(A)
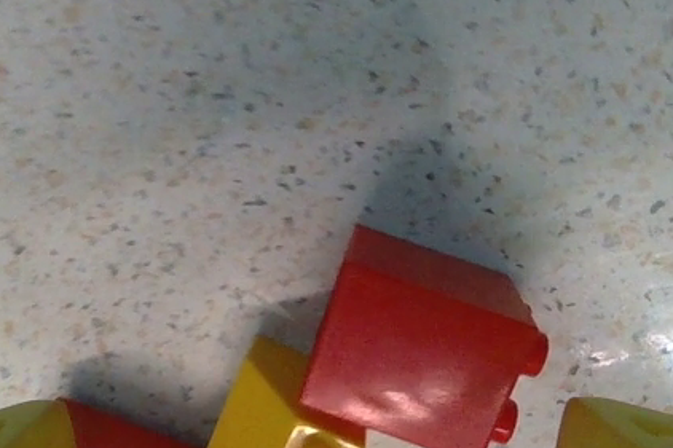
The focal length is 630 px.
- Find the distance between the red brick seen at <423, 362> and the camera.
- 12.1 cm
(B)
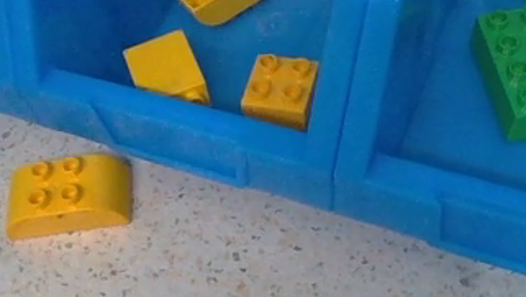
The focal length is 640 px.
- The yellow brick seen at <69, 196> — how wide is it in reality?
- 3.7 cm
